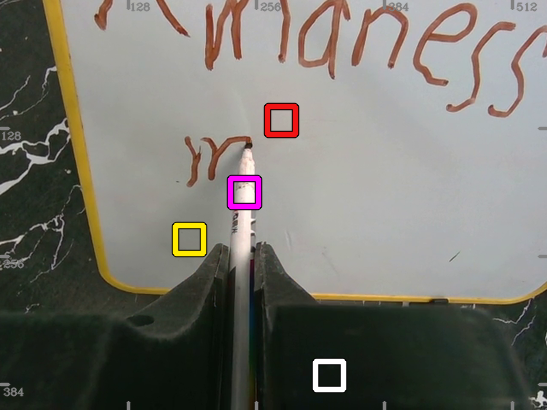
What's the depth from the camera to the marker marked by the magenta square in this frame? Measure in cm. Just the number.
16.2
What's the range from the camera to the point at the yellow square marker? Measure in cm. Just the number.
23.1
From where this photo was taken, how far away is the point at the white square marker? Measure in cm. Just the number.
3.1
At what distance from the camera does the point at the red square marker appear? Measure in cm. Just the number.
18.2
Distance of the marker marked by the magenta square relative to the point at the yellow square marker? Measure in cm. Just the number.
8.4
